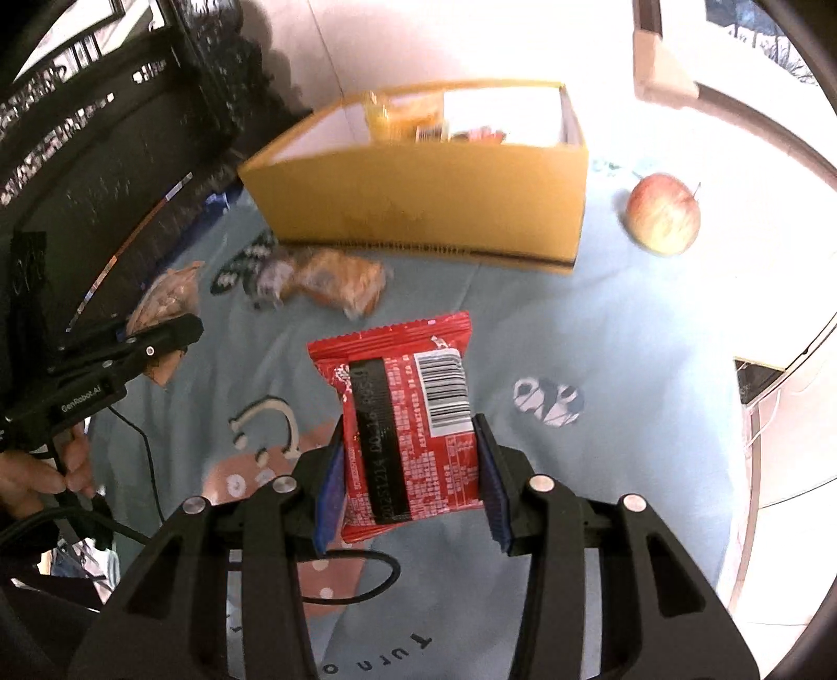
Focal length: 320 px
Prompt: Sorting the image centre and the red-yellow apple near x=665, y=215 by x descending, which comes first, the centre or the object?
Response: The object

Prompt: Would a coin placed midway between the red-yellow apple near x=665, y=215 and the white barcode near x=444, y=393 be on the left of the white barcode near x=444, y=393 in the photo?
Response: No

